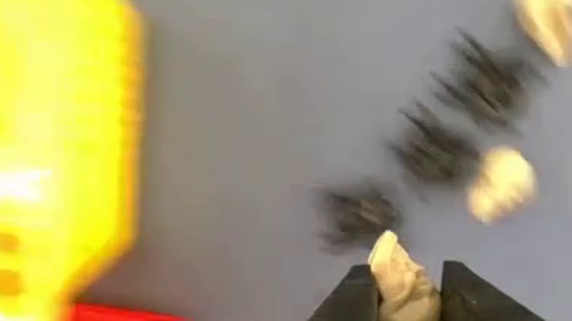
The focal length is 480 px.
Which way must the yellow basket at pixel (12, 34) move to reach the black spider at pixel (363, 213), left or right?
right
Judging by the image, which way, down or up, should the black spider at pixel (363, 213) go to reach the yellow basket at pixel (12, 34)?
up
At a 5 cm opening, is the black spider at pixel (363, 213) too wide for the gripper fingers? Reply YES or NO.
NO
